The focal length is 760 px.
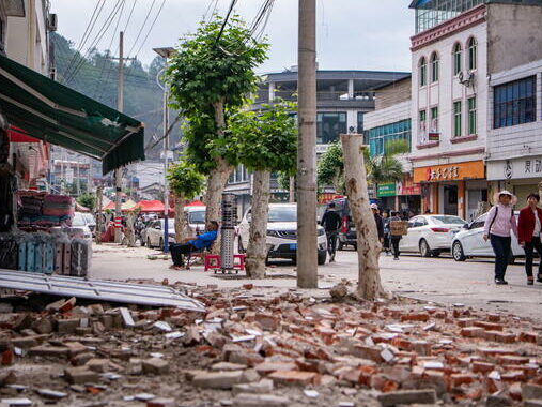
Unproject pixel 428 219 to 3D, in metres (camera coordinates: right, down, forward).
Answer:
(5.82, 0.57, 28.56)

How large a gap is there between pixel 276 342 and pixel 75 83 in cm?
6730

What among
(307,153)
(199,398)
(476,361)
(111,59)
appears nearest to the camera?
(199,398)

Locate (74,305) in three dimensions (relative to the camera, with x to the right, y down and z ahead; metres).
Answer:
(-2.09, 1.08, 8.04)

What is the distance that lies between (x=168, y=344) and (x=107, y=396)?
1697mm

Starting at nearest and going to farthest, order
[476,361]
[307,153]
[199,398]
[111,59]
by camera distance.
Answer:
[199,398]
[476,361]
[307,153]
[111,59]

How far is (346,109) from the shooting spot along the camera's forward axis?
224ft

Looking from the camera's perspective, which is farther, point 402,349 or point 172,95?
point 172,95

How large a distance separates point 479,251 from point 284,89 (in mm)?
51972

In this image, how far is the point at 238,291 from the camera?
11.6 m

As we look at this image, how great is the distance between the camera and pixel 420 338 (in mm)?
7106

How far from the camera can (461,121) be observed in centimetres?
3983

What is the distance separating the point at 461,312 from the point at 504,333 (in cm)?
209

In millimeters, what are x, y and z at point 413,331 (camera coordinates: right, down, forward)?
(1392, 1252, 7544)

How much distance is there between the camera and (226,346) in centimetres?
586

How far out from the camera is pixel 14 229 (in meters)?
13.5

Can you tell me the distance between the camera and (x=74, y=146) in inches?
701

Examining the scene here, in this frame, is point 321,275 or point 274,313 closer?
point 274,313

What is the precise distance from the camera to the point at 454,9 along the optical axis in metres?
41.5

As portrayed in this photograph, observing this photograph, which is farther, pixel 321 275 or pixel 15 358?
pixel 321 275

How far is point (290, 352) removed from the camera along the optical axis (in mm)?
5942

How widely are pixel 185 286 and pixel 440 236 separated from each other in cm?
1641

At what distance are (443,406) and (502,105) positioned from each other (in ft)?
110
